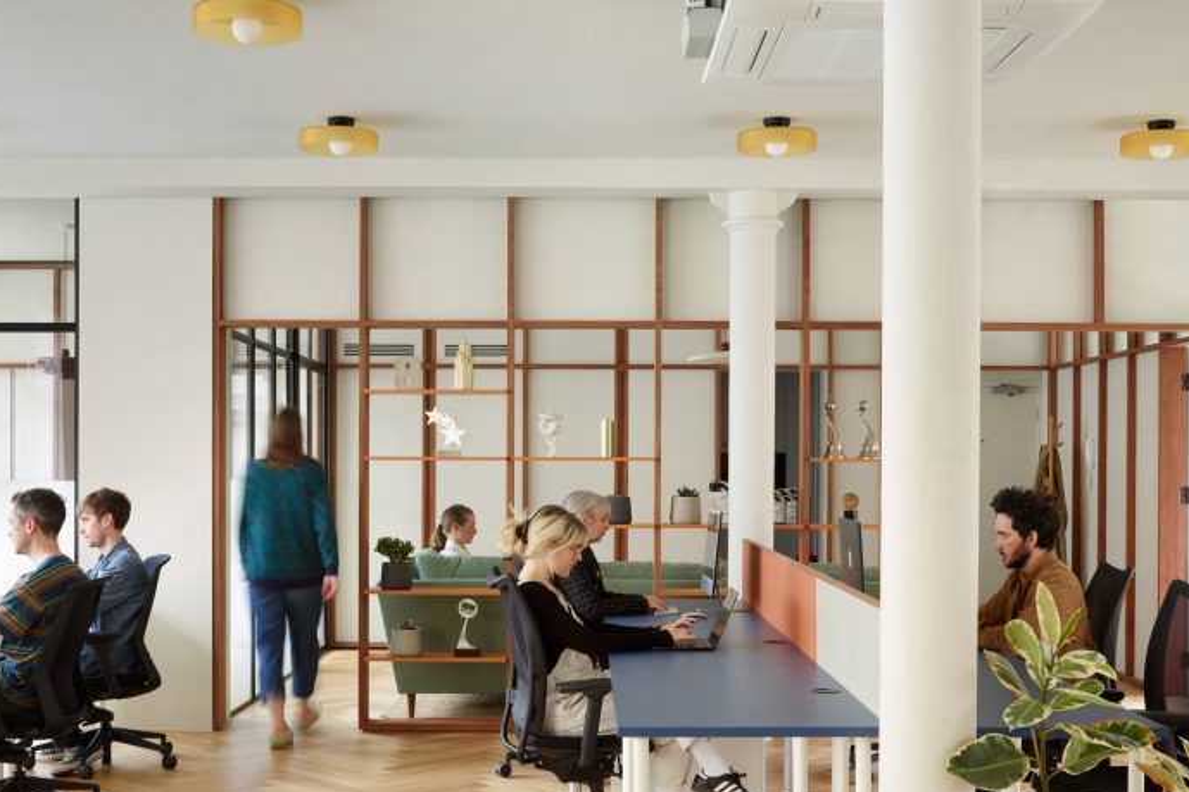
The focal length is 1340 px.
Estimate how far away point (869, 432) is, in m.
8.055
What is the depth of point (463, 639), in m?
7.129
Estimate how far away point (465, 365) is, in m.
7.121
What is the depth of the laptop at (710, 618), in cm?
478.3
